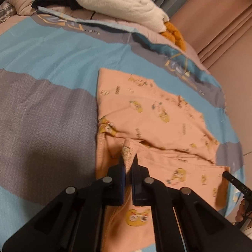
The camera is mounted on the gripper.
[INFO] spatial distance the peach garment at x=148, y=116 to the surface at x=156, y=137: 3.9 cm
[INFO] larger camera distance the bed at x=32, y=116 or the surface at x=114, y=172: the bed at x=32, y=116
[INFO] distance from camera to the surface at x=97, y=68: 22.2 cm
[INFO] the bed at x=32, y=116–the surface at x=97, y=68 distance: 16.0 cm
[INFO] the peach garment at x=148, y=116 z-depth: 20.0 cm
[INFO] distance camera to the surface at x=47, y=50: 18.0 cm
